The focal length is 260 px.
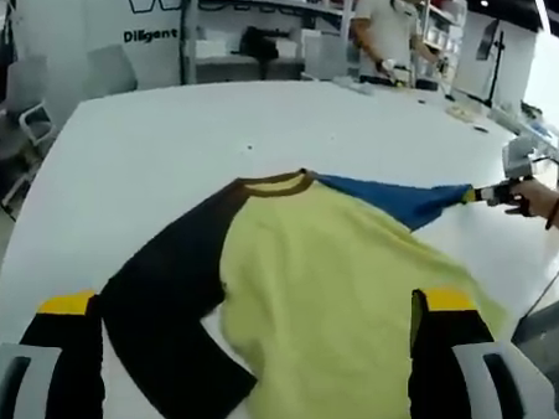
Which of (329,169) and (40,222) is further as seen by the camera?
(329,169)

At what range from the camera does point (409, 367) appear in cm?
22.2

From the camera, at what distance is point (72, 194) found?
360 mm

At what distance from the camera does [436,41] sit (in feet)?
9.477

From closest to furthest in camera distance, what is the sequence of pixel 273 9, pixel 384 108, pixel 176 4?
1. pixel 384 108
2. pixel 176 4
3. pixel 273 9

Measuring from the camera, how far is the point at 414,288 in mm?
303

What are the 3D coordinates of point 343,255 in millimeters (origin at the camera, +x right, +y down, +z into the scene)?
(83, 61, 329)

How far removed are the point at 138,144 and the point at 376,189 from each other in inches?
20.15

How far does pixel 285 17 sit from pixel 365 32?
161.5 centimetres

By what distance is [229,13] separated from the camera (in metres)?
2.073

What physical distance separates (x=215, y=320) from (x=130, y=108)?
2.430ft

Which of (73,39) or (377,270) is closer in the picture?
(377,270)

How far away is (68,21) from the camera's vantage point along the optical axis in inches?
47.26

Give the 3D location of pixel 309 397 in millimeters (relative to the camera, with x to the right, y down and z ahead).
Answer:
(31, 177, 199)

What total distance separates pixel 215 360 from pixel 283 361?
65 mm

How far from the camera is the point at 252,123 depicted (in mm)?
662

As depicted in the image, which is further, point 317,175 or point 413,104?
point 413,104

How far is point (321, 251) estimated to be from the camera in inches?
12.98

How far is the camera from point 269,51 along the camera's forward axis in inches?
79.66

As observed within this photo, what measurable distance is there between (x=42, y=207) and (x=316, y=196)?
48.3 cm

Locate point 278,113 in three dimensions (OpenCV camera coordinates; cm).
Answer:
(-0.1, -28.3, 74.1)

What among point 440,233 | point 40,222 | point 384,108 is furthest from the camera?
point 384,108

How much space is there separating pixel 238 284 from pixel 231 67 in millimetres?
2220
